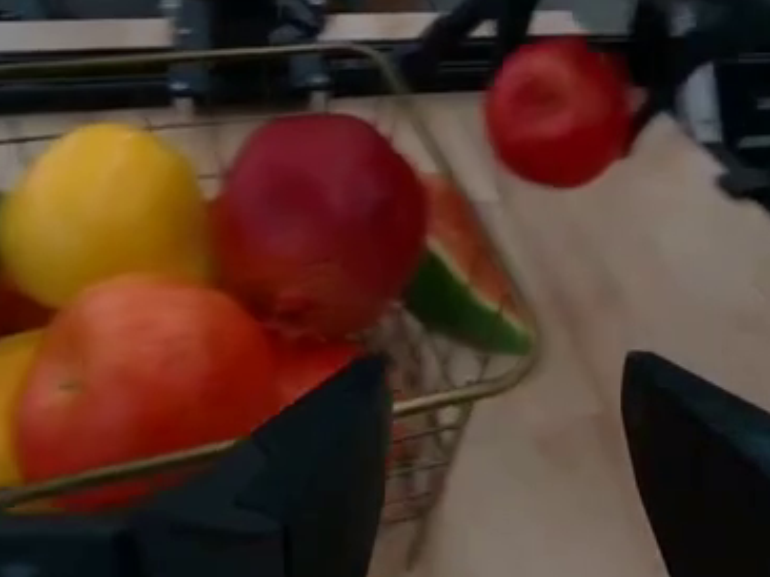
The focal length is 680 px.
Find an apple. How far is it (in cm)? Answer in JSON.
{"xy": [558, 108], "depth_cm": 35.2}
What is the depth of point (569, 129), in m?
0.353
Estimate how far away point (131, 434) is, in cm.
18.1
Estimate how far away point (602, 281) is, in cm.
43.1
